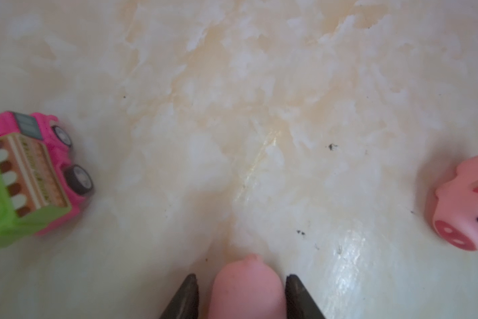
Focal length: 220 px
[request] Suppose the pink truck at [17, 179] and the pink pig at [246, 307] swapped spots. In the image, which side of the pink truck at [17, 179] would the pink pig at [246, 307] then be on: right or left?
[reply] left
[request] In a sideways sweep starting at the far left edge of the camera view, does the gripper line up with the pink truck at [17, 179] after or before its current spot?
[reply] before
